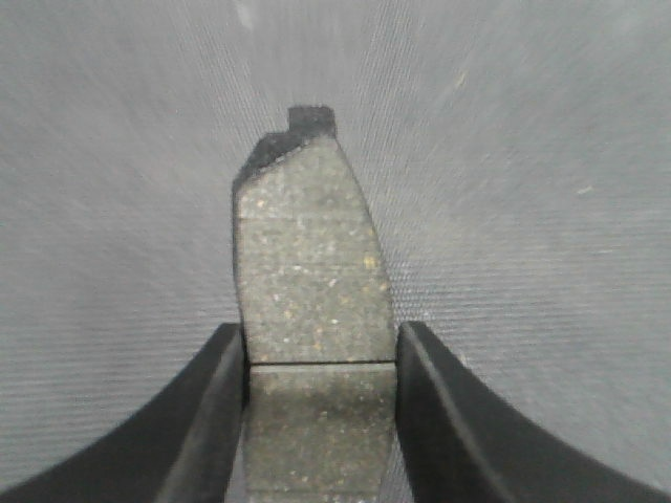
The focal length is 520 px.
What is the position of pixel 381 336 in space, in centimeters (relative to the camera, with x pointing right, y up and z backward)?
(1.3, -2.4, -11.5)

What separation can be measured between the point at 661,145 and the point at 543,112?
0.167 feet

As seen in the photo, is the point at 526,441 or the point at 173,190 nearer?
the point at 526,441

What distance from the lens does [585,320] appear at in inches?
7.72

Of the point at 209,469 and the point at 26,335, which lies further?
the point at 26,335

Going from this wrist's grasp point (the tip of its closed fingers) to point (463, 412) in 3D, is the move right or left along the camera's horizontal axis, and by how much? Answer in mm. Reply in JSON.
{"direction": "right", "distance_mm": 22}

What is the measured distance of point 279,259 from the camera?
0.384 feet

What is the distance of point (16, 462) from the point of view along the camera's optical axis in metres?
0.167

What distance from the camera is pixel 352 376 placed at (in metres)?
0.114

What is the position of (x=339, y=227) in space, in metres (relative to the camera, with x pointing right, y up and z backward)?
(0.004, 0.000, -0.119)

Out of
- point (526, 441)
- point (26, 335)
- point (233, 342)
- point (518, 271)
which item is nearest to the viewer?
point (526, 441)

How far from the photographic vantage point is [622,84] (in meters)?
0.214

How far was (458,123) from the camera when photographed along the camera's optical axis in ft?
0.668

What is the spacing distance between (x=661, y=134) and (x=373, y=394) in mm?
176

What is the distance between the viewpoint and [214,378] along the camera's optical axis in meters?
0.090

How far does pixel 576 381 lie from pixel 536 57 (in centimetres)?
12.8

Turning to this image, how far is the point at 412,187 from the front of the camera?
7.76 inches

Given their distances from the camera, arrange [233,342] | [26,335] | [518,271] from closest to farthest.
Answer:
1. [233,342]
2. [26,335]
3. [518,271]

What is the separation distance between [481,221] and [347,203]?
0.095m

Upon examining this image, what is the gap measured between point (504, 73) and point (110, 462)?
0.648 ft

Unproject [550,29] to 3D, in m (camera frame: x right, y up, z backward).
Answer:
(0.094, 0.082, -0.215)

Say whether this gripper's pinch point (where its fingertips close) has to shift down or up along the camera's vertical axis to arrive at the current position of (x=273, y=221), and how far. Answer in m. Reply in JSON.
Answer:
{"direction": "up", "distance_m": 0.031}

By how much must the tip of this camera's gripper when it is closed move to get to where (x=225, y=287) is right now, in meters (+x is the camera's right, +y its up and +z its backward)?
(-0.035, 0.009, -0.062)

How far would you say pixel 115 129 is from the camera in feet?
0.617

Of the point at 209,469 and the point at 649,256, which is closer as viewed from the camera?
the point at 209,469

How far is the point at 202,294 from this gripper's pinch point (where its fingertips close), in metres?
0.075

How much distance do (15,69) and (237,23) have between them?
8.2 cm
